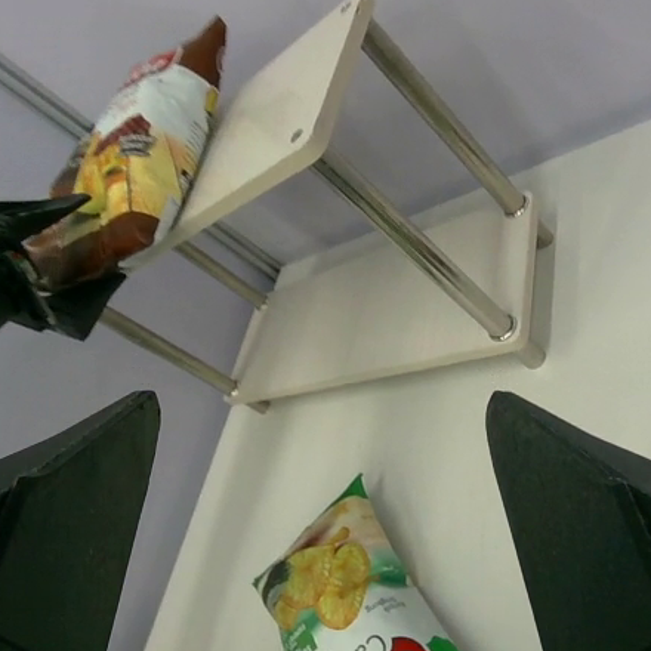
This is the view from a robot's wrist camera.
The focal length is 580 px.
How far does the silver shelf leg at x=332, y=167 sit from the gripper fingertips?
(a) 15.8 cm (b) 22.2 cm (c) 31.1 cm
c
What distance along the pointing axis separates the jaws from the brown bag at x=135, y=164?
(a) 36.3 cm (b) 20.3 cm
a
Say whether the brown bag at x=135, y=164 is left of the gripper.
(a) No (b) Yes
b
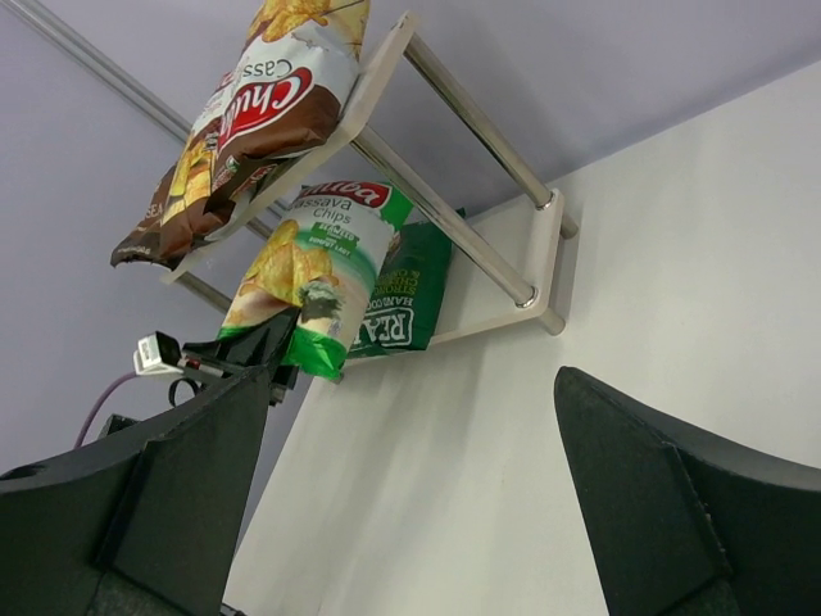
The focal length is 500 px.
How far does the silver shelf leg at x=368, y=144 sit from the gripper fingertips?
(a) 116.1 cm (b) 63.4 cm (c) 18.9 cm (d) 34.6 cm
d
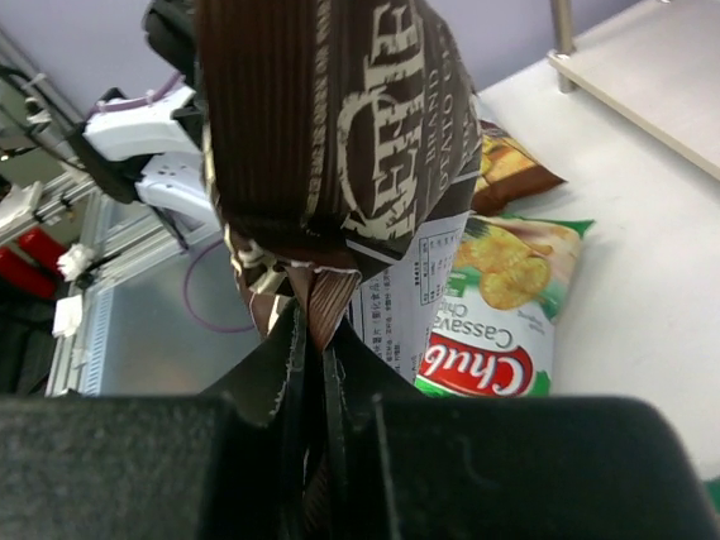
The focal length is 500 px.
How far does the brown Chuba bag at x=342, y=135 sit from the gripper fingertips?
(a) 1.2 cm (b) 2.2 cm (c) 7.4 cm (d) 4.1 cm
c
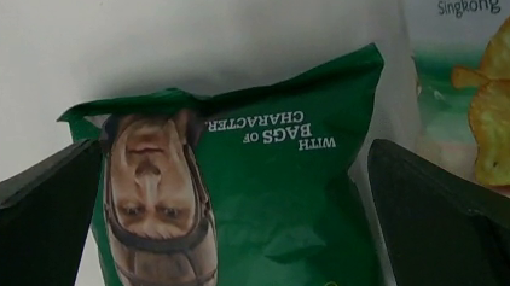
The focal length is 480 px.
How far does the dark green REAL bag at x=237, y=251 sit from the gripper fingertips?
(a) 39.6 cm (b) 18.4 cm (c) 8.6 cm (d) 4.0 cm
c
